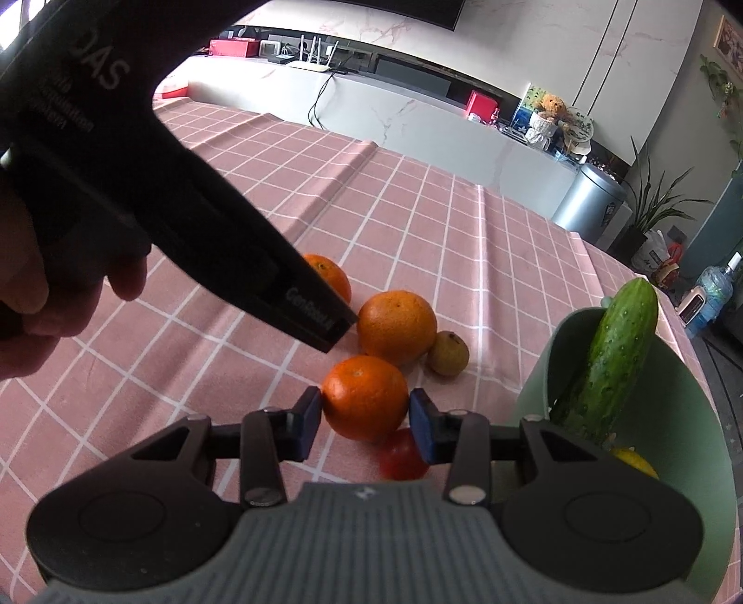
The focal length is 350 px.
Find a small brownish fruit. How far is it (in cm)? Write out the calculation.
Location: (447, 353)
Opposite edges: (439, 375), (458, 336)
Apparent size = sqrt((458 - 439)**2 + (375 - 336)**2) = 43 px
True size ~ 2.7 cm
Distance = focal length * true size / apparent size = 350 * 2.7 / 43 = 22.0 cm
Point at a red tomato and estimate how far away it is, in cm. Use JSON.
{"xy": [401, 455], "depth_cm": 14.9}
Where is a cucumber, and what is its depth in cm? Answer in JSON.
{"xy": [609, 362], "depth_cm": 14.9}
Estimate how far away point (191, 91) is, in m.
1.440
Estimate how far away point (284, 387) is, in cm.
18.1
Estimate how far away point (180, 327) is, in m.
0.186
